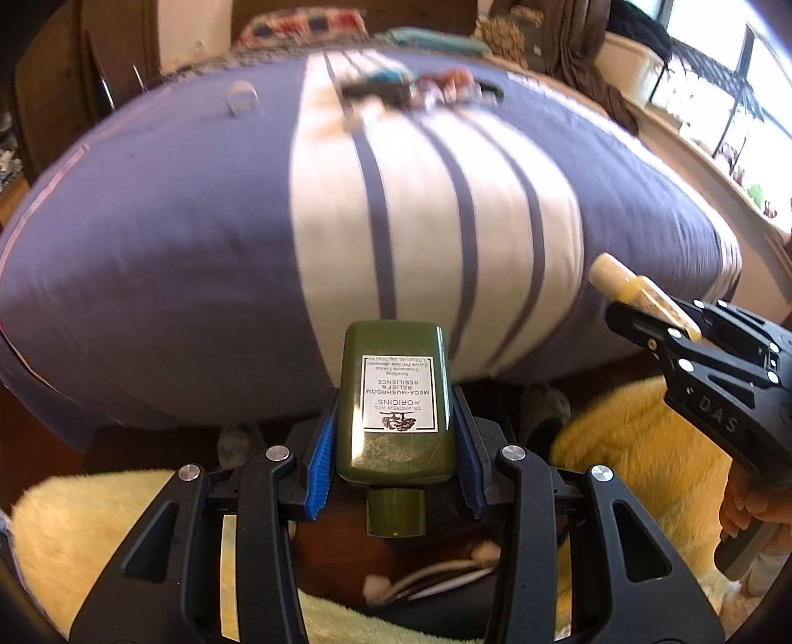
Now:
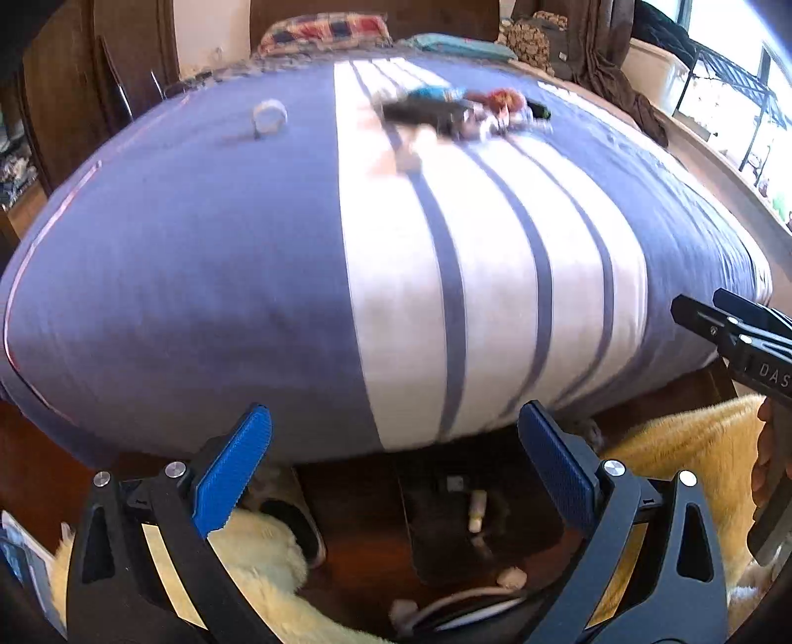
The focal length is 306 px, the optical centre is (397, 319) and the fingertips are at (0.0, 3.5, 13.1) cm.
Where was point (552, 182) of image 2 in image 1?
[486, 140]
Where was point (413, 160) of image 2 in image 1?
[357, 124]
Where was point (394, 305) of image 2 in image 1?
[328, 226]
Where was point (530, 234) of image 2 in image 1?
[454, 174]
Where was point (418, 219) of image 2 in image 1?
[354, 164]
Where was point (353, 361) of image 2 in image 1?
[294, 276]
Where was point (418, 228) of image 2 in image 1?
[353, 170]
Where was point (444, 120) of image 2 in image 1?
[394, 94]
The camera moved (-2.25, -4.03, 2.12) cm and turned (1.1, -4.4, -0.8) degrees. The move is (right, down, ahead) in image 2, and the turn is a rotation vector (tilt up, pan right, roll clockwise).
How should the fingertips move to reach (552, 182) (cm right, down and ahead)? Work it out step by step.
In image 1: (486, 140)
Lens distortion: too large to triangulate
Estimated depth ≈ 18.3 cm
Right of the camera ≈ 11.1 cm
Down from the camera ≈ -9.9 cm
From the fingertips = (right, down, depth) − fingertips = (11.1, -9.9, 18.3) − (0.0, 3.5, 13.1) = (11.1, -13.4, 5.2) cm
Between the fingers? no
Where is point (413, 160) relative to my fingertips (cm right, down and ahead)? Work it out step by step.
In image 1: (357, 124)
Lens distortion: too large to triangulate
Estimated depth ≈ 17.4 cm
Right of the camera ≈ 1.0 cm
Down from the camera ≈ -10.0 cm
From the fingertips = (right, down, depth) − fingertips = (1.0, -10.0, 17.4) − (0.0, 3.5, 13.1) = (1.0, -13.5, 4.3) cm
Between the fingers? no
